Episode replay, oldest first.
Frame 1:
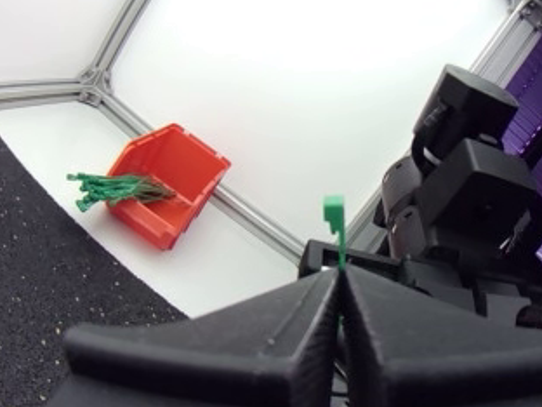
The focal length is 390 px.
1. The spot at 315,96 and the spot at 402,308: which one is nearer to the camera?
The spot at 402,308
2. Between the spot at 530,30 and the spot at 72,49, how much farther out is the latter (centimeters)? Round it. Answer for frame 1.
15 cm
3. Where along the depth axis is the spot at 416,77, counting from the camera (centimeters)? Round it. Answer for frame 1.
72 cm
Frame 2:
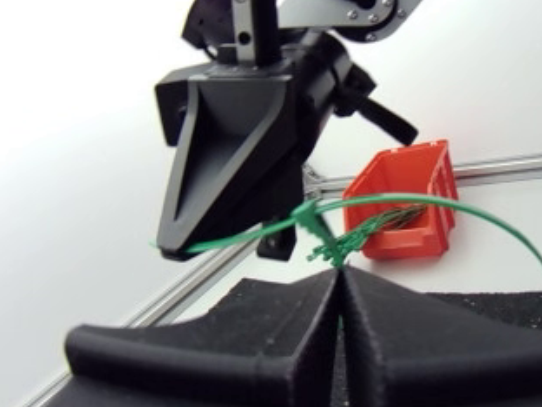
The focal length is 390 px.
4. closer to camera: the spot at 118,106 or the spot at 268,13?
The spot at 268,13
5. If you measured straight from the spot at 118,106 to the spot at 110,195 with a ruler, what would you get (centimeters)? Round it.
16 cm
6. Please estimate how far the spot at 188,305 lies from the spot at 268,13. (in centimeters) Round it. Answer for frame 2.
64 cm
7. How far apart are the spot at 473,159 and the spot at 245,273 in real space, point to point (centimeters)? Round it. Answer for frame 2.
52 cm
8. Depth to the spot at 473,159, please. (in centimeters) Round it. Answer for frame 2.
73 cm
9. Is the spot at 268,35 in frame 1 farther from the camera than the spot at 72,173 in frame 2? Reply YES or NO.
YES
